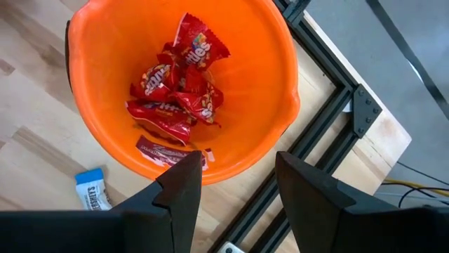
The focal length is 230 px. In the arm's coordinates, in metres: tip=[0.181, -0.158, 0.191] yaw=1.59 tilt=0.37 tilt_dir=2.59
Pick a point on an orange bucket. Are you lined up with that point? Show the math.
Orange bucket: at (281, 63)
Going straight down, the gripper lands at: (206, 136)
Offset right in the image: about 0.055 m
Offset up in the image: about 0.067 m
Image right, in the arm's axes = (cos(yaw), sin(yaw)) = (cos(1.59), sin(1.59)) = (-0.019, 1.000)
Image up, in the arm's axes = (-sin(yaw), cos(yaw)) = (-1.000, -0.019)
Move = offset right * image right + offset up * image up = 0.055 * (-0.019, 1.000) + 0.067 * (-1.000, -0.019) = (-0.068, 0.054) m
Goal = tip + move = (0.181, -0.158) + (-0.068, 0.054) = (0.113, -0.104) m
Distance to move = sqrt((-0.068)^2 + 0.054^2) = 0.087 m
Lined up (within 0.02 m)? 0.087 >= 0.02, so no
